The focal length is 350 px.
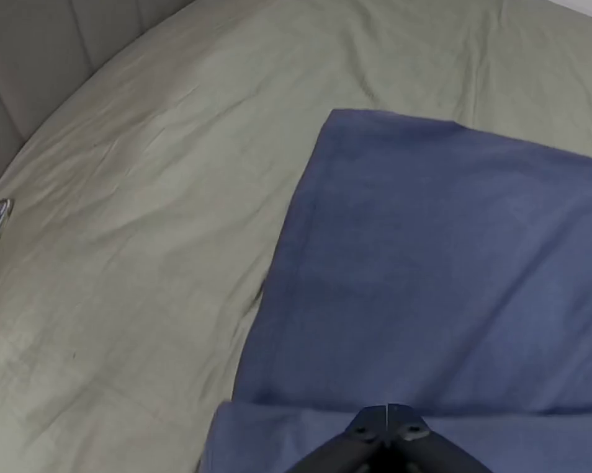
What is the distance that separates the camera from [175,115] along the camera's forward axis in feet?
1.177

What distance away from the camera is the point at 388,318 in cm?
20.0

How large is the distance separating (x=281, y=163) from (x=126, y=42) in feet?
1.610

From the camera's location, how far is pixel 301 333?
0.662ft

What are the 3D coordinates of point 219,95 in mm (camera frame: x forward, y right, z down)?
(373, -90, -155)

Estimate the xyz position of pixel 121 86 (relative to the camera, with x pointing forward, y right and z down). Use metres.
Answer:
(0.432, -0.249, -0.204)

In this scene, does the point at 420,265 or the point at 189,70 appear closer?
the point at 420,265

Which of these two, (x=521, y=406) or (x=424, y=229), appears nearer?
(x=521, y=406)

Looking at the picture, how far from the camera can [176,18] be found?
1.943 ft

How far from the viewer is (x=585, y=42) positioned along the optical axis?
480 millimetres

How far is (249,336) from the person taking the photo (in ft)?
0.674

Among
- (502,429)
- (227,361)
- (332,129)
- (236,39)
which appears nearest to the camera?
(502,429)

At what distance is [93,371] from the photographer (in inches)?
8.00

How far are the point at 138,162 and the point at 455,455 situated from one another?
0.341m

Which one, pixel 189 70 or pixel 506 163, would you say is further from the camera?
pixel 189 70

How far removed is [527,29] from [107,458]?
808 mm

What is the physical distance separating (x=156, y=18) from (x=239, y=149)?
0.513 meters

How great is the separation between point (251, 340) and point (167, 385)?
2.36 inches

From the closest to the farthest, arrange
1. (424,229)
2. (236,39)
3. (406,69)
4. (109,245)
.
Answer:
(424,229)
(109,245)
(406,69)
(236,39)

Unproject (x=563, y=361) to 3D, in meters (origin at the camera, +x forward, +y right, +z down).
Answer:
(0.166, 0.165, 0.079)

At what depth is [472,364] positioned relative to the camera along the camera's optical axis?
0.175 m

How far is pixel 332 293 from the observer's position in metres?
0.214

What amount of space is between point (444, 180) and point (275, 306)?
0.538 ft
